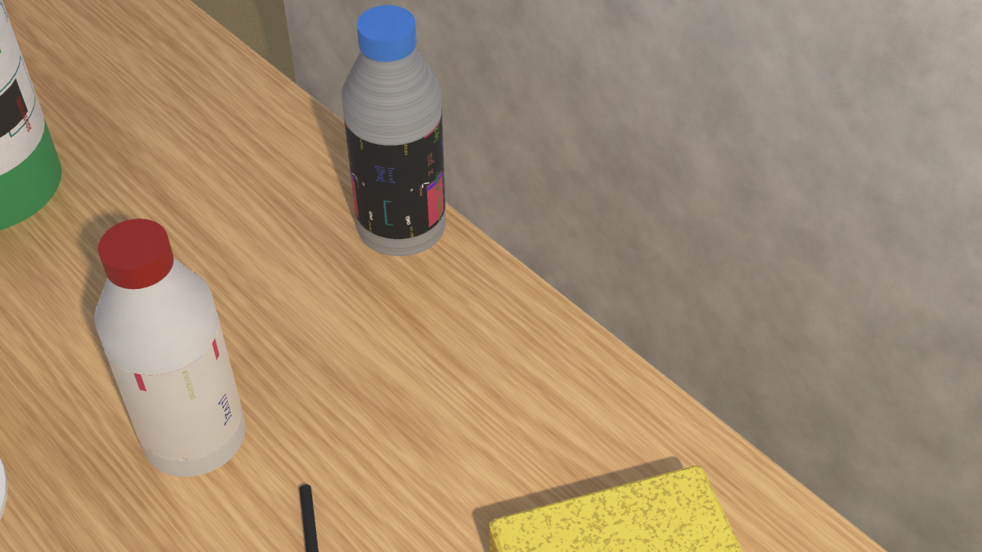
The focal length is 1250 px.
What's the camera depth reading for the bottle at (394, 136)?
A: 1292 mm
B: 2517 mm
C: 663 mm
Answer: C
What's the camera depth reading for the surface at (156, 427)?
A: 603 mm
B: 155 mm
C: 306 mm
D: 79 mm
Answer: A
What's the camera depth reading for the surface at (415, 201)?
A: 703 mm
B: 389 mm
Answer: A
What's the camera depth reading for the surface at (454, 194)?
A: 138 mm
B: 1374 mm
C: 296 mm
D: 638 mm
Answer: B
What's the camera depth reading for the surface at (617, 550)?
A: 569 mm
B: 5080 mm
C: 1180 mm
D: 2448 mm
Answer: A
What's the camera depth reading for the surface at (452, 199)?
A: 6730 mm
B: 1385 mm
C: 3973 mm
D: 2346 mm
Answer: B
Range to the surface at (362, 5)?
A: 1306 mm
B: 894 mm
Answer: A
The surface at (382, 154) — depth?
A: 673 mm
B: 1648 mm
C: 430 mm
D: 1053 mm
Answer: A
